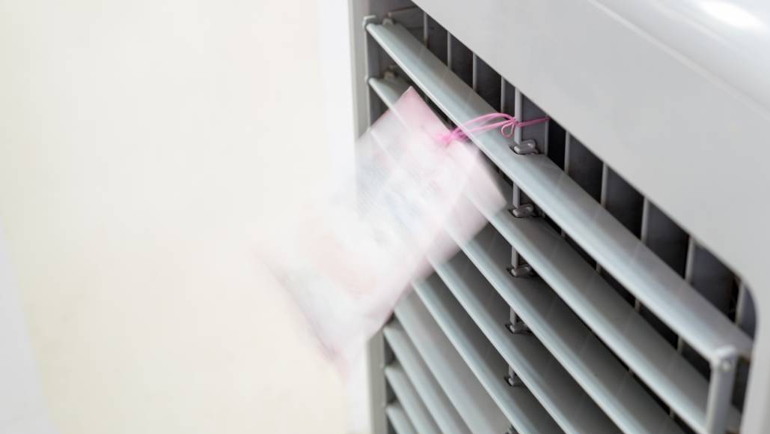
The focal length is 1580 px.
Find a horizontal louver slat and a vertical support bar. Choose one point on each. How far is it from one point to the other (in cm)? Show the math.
Horizontal louver slat: at (574, 207), depth ≈ 73.6 cm
Vertical support bar: at (517, 196), depth ≈ 80.3 cm
Gap in the image plane ≈ 2.5 cm
Depth gap = 80.3 - 73.6 = 6.7 cm
Total distance = √(gap in the image plane² + depth gap²) = √(2.5² + 6.7²) = 7.2 cm
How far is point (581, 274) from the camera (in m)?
0.764
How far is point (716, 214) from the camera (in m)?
0.629
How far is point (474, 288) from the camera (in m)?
0.884
